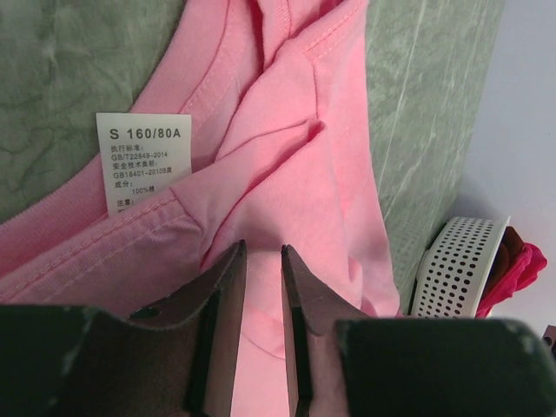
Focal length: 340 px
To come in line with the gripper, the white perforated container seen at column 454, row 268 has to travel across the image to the left.
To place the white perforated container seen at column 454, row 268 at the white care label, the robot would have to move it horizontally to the left in the image.
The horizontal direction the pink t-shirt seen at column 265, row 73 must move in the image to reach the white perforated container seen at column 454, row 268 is right.
